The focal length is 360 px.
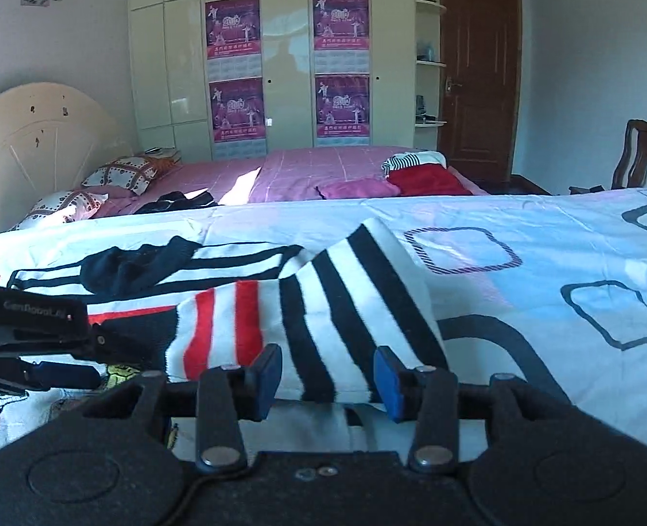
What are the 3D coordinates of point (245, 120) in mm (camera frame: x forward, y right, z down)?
(2495, -580, -1054)

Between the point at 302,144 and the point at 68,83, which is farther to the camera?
the point at 302,144

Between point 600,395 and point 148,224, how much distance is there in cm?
57.3

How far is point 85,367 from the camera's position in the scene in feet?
0.721

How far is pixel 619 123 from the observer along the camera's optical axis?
5.814ft

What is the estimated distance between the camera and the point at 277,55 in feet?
7.436

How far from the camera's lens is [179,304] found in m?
0.320

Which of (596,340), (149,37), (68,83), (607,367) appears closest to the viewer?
(607,367)

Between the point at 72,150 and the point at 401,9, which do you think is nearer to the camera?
the point at 72,150

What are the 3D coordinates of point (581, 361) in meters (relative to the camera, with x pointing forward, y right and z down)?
(0.227, 0.205, 0.078)

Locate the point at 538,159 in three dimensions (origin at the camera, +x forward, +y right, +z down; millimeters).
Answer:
(2908, 2041, -998)

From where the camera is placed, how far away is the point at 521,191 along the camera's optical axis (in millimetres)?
3012

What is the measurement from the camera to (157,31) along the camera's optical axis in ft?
6.739

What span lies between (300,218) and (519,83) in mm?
3499

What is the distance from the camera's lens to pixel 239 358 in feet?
0.770

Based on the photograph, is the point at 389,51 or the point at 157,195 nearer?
the point at 157,195

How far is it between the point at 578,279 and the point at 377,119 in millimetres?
2499

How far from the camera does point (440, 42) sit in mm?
2647

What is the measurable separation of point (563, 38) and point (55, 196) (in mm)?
3626

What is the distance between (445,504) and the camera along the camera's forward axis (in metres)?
0.046

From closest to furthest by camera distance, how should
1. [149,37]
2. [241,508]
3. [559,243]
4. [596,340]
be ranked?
1. [241,508]
2. [596,340]
3. [559,243]
4. [149,37]

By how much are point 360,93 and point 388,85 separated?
0.219 metres

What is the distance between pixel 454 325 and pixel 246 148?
258.8 cm
